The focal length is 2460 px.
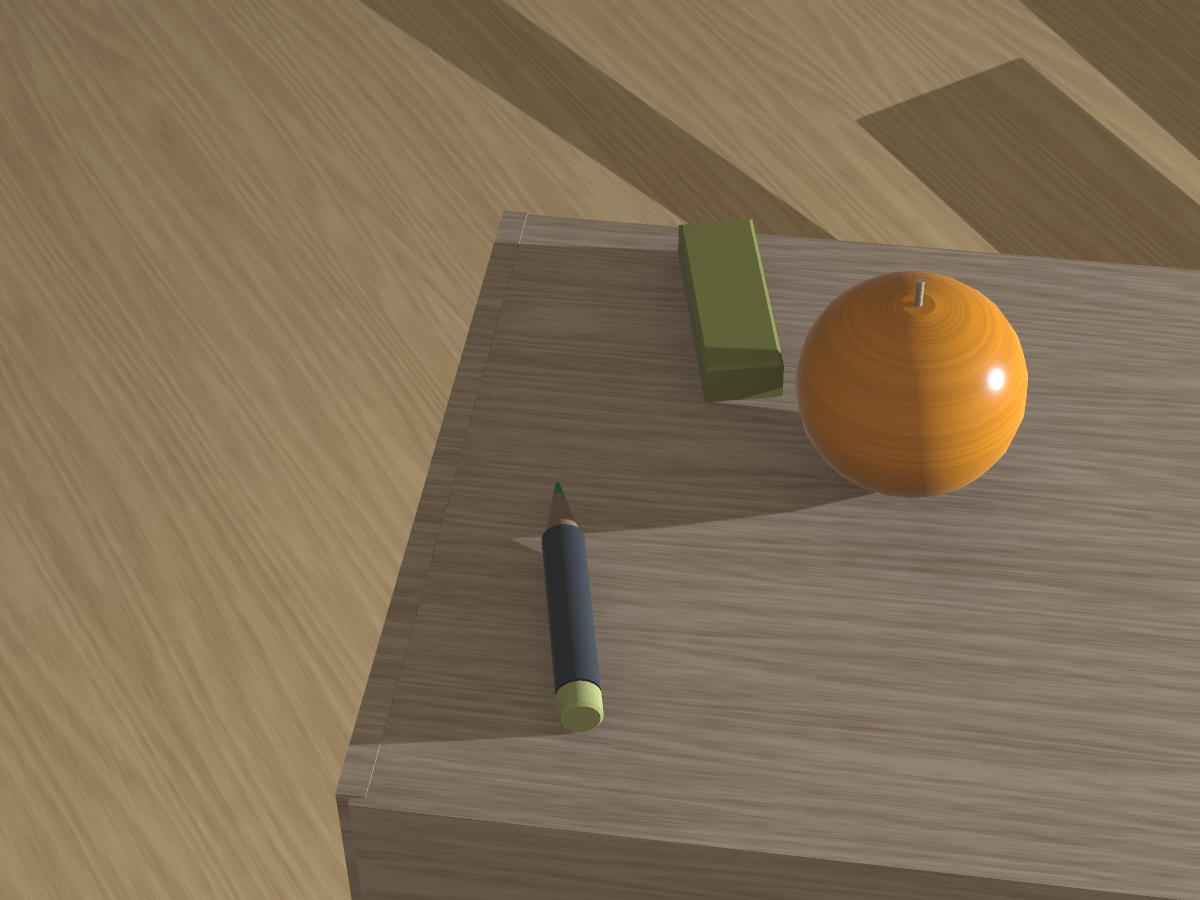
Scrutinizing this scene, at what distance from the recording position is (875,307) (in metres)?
0.802

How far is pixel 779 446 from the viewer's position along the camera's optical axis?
0.856 metres

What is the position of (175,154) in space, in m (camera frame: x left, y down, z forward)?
(0.581, -0.405, 3.368)

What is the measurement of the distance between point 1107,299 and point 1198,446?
0.081m

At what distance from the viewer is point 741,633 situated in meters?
0.795

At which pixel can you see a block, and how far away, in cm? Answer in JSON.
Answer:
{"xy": [730, 311], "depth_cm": 88.1}

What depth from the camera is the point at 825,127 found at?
3382mm

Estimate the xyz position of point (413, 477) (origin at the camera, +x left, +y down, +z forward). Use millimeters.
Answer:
(221, 33, 2912)

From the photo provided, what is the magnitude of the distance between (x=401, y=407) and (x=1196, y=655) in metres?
2.259

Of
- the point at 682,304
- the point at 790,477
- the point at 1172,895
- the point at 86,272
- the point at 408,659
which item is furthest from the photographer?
the point at 86,272

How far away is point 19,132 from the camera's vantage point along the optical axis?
341.1 cm

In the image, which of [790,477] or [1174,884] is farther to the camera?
[790,477]

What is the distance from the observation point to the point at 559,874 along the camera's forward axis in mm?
757

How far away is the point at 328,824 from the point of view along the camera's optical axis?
2551 millimetres

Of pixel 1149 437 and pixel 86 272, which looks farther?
pixel 86 272

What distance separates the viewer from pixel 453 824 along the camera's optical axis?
0.747m

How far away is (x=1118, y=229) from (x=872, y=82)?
17.47 inches

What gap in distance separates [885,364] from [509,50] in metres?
2.800
